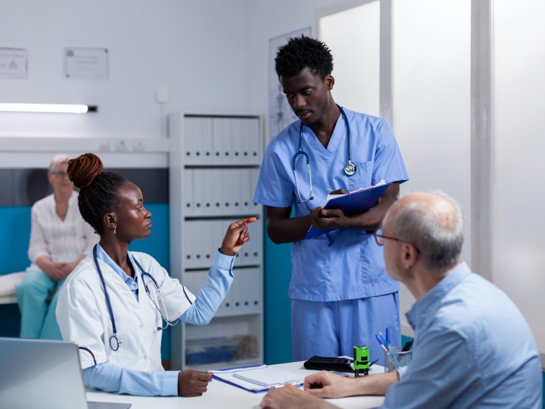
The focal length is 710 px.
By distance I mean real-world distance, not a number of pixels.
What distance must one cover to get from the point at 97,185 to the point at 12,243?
8.16ft

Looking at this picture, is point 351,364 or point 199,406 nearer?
point 199,406

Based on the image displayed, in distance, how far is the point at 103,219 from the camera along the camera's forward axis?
2018 mm

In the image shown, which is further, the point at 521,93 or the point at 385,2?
the point at 385,2

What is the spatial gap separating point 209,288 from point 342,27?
206 cm

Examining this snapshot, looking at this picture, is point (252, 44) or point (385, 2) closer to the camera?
point (385, 2)

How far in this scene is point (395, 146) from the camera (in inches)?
96.2

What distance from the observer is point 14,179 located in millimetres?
4213

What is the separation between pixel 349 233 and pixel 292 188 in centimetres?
26

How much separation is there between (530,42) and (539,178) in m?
0.49

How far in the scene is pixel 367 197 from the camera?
2.17 m

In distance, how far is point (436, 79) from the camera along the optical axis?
10.1ft

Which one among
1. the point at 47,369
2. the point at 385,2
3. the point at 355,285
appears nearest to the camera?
the point at 47,369

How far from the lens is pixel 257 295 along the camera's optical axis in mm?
4511

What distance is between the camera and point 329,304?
2313 mm

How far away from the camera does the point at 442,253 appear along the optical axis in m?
1.40

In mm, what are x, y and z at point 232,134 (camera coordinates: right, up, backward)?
(-252, 442, -4427)

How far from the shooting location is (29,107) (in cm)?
423

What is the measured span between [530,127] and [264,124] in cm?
219

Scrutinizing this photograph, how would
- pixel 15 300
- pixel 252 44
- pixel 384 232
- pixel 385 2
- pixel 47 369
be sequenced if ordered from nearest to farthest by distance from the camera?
1. pixel 47 369
2. pixel 384 232
3. pixel 385 2
4. pixel 15 300
5. pixel 252 44

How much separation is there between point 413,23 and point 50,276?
237cm

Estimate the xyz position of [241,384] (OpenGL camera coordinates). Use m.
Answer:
(-0.08, -0.45, -1.75)

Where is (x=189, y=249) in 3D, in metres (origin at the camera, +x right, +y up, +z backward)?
(-0.51, -0.28, -4.34)
